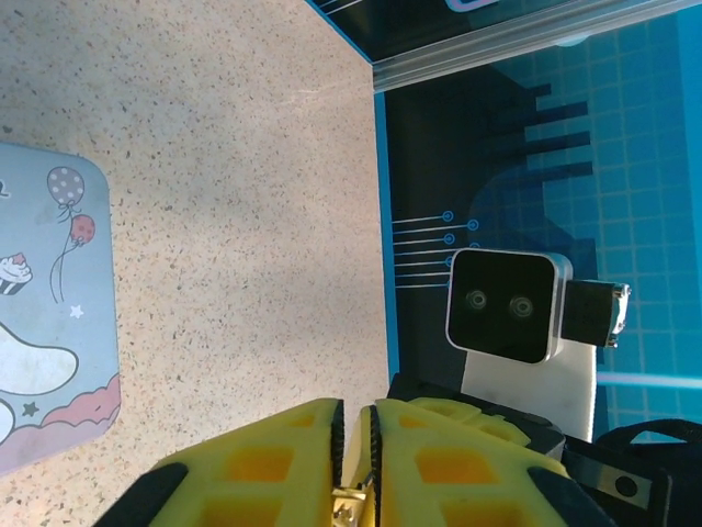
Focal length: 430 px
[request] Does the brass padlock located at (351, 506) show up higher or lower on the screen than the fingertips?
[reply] lower
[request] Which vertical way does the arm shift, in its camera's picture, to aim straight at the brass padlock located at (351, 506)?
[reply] down
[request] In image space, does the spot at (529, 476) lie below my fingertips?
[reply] yes
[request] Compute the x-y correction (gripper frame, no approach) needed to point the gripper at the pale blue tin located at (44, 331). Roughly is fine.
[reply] left by 13 centimeters, then down by 3 centimeters
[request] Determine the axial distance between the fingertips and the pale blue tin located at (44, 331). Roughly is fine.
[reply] 7 centimeters
